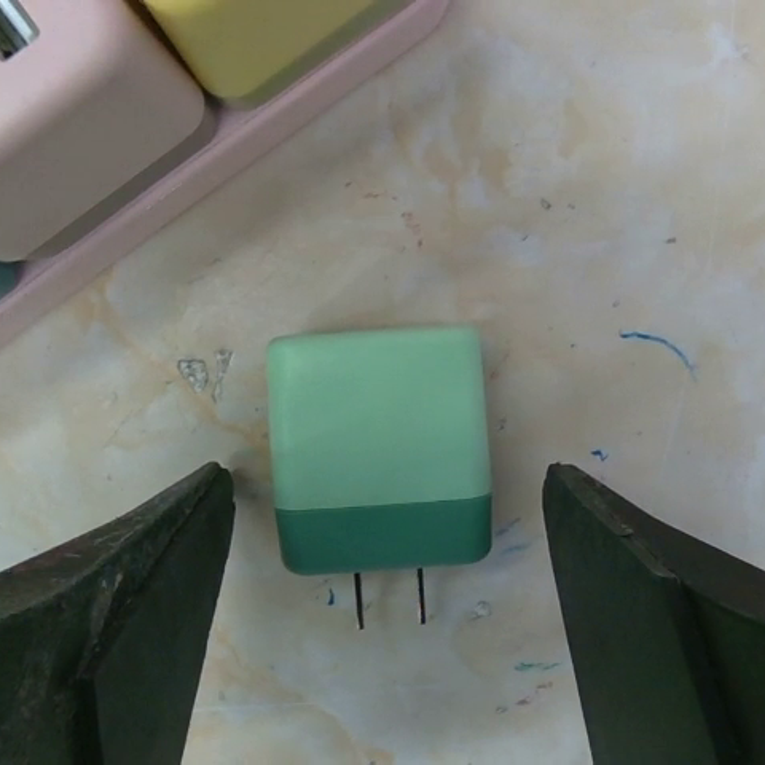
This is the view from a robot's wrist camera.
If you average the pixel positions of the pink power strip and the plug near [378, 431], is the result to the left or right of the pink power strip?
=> Right.
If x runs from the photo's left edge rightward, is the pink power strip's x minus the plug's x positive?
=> No.
